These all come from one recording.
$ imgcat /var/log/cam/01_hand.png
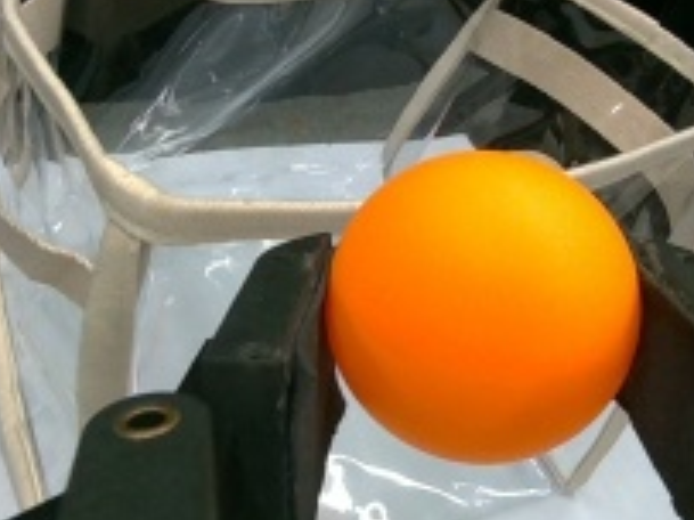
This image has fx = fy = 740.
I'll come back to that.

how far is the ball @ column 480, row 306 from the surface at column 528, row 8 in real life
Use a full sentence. Going straight from the surface at column 528, row 8 to the ball @ column 480, row 306 covers 31.9 centimeters.
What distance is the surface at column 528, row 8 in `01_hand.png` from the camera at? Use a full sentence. The z-distance from the camera to the surface at column 528, row 8 in `01_hand.png` is 35.7 centimeters.
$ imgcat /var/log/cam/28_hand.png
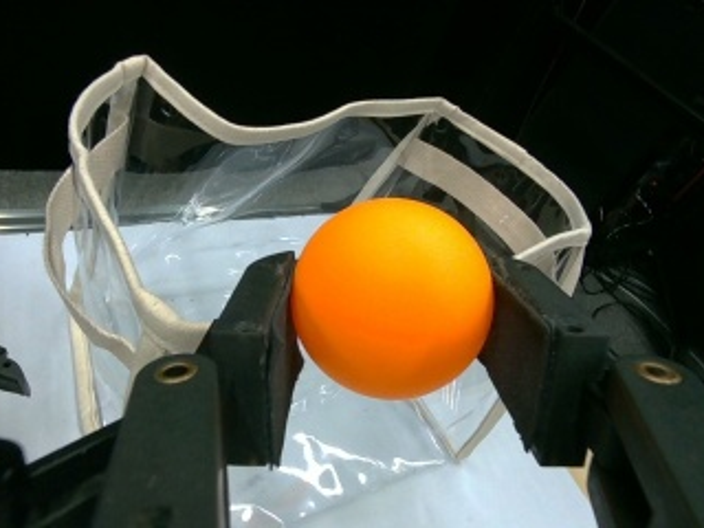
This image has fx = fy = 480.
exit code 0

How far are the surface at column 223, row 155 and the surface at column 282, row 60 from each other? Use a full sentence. The direct distance between the surface at column 223, row 155 and the surface at column 282, row 60 works out to 92.8 centimeters.
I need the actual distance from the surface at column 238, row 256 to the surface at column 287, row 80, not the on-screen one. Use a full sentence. A straight line from the surface at column 238, row 256 to the surface at column 287, row 80 would be 81.4 centimeters long.
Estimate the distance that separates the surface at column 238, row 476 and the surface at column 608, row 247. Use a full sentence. As the crow flies, the surface at column 238, row 476 to the surface at column 608, row 247 is 174.9 centimeters.
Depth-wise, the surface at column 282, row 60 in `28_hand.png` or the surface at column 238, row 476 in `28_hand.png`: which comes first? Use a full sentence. Between the surface at column 282, row 60 in `28_hand.png` and the surface at column 238, row 476 in `28_hand.png`, the lens is nearest to the surface at column 238, row 476 in `28_hand.png`.
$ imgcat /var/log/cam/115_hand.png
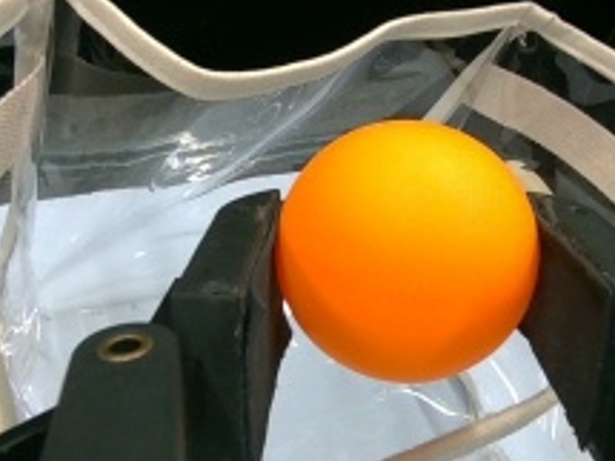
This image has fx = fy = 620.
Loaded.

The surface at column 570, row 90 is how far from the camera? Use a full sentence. From the viewpoint of this photo, the surface at column 570, row 90 is 28.8 centimeters away.
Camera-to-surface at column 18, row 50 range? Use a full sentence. The z-distance from the camera to the surface at column 18, row 50 is 20.3 centimeters.
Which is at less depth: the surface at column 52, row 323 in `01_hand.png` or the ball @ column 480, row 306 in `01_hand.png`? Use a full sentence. Depth-wise, of the surface at column 52, row 323 in `01_hand.png` and the ball @ column 480, row 306 in `01_hand.png`, the nearer is the ball @ column 480, row 306 in `01_hand.png`.
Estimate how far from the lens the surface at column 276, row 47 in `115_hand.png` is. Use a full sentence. The distance between the lens and the surface at column 276, row 47 in `115_hand.png` is 119.1 centimeters.
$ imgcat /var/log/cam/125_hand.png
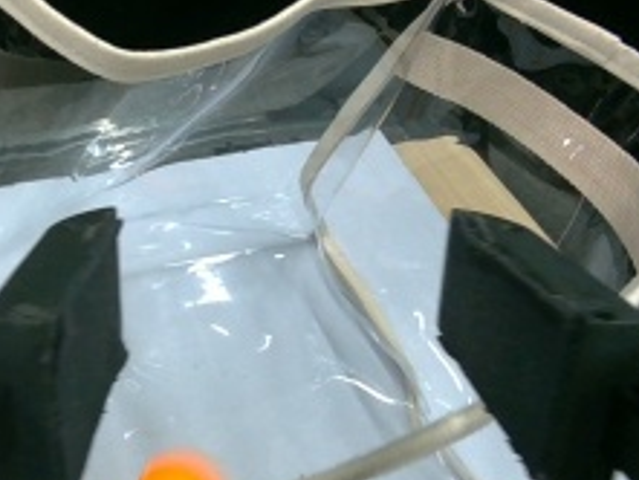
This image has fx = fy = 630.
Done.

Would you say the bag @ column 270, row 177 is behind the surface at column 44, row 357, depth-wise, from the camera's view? yes
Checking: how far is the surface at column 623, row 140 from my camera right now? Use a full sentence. The distance from the camera to the surface at column 623, row 140 is 28.7 centimeters.
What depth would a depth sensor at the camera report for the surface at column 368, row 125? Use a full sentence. Seen from the camera, the surface at column 368, row 125 lies at a depth of 33.0 centimeters.
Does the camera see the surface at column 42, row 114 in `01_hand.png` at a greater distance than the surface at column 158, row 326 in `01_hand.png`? no
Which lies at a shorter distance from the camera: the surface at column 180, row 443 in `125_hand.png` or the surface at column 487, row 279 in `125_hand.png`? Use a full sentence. Of the surface at column 180, row 443 in `125_hand.png` and the surface at column 487, row 279 in `125_hand.png`, the one in front from the camera's view is the surface at column 487, row 279 in `125_hand.png`.
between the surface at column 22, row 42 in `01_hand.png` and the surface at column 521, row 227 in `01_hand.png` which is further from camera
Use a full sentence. Between the surface at column 22, row 42 in `01_hand.png` and the surface at column 521, row 227 in `01_hand.png`, the more distant from the lens is the surface at column 22, row 42 in `01_hand.png`.
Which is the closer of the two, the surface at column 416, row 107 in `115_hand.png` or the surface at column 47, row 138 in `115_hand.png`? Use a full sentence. Depth-wise, of the surface at column 416, row 107 in `115_hand.png` and the surface at column 47, row 138 in `115_hand.png`, the nearer is the surface at column 47, row 138 in `115_hand.png`.
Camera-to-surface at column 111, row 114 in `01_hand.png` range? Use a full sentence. In camera coordinates, the surface at column 111, row 114 in `01_hand.png` has a depth of 33.3 centimeters.
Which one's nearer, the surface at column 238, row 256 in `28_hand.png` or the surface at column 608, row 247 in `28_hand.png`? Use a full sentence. When the surface at column 238, row 256 in `28_hand.png` and the surface at column 608, row 247 in `28_hand.png` are compared by distance to the camera, the closer is the surface at column 238, row 256 in `28_hand.png`.
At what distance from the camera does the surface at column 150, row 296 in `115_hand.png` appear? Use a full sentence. The surface at column 150, row 296 in `115_hand.png` is at a depth of 36.5 centimeters.
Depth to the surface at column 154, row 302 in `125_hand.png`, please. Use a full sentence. Measured from the camera, the surface at column 154, row 302 in `125_hand.png` is 35.2 centimeters away.
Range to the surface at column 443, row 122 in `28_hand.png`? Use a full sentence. The surface at column 443, row 122 in `28_hand.png` is at a depth of 34.1 centimeters.
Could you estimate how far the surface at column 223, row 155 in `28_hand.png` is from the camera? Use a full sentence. The range from the camera to the surface at column 223, row 155 in `28_hand.png` is 26.5 centimeters.
